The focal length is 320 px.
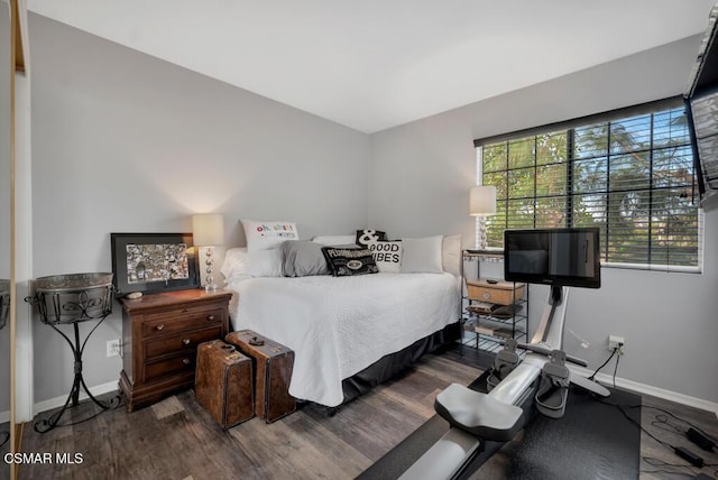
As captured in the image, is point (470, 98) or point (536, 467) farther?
point (470, 98)

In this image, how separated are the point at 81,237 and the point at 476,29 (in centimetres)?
304

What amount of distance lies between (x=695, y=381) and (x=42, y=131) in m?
4.63

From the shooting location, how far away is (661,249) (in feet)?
7.64

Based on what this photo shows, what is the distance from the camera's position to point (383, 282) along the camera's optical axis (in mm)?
2600

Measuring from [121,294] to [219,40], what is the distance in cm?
196

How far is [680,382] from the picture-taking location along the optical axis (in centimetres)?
221

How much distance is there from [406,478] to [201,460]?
1120 millimetres

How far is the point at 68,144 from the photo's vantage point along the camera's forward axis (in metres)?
2.12

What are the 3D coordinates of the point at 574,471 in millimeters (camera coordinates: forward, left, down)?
(1405, -957, 1027)

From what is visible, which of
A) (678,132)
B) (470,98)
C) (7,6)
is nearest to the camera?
(7,6)

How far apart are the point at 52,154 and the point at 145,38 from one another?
3.35ft

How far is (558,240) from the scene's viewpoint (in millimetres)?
2066

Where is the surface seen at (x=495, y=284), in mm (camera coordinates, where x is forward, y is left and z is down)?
(2787, -1198, 390)

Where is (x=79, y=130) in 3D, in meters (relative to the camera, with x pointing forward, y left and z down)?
(2.16, 1.91, -0.75)

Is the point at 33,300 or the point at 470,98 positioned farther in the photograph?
the point at 470,98

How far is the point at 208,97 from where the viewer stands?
2.79m

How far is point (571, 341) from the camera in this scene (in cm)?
264

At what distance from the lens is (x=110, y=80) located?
2289mm

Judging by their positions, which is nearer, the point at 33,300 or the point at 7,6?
the point at 7,6

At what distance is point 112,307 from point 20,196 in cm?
87

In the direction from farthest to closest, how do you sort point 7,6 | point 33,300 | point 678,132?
1. point 678,132
2. point 33,300
3. point 7,6

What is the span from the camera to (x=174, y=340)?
7.11ft
